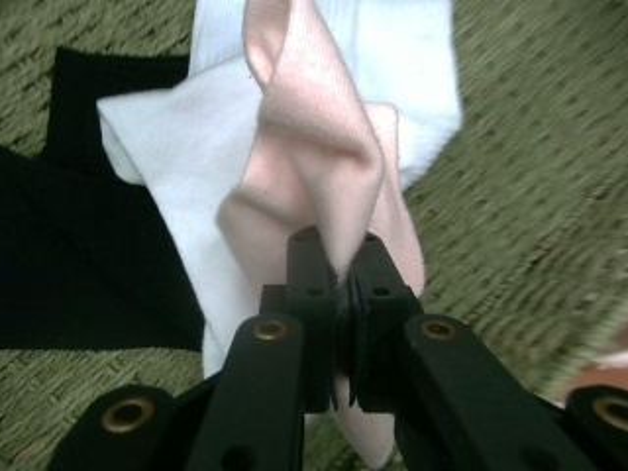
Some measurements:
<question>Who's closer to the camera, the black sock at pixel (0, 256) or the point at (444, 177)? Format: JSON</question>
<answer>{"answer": "black sock at pixel (0, 256)"}</answer>
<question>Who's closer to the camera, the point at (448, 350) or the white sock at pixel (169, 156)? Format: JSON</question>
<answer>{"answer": "point at (448, 350)"}</answer>
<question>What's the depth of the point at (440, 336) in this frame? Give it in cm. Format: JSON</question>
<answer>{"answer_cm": 7.2}</answer>
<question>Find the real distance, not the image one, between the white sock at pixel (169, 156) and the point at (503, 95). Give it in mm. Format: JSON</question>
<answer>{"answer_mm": 168}</answer>
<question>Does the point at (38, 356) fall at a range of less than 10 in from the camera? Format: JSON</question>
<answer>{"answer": true}</answer>
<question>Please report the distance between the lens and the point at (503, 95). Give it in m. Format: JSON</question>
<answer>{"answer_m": 0.220}</answer>
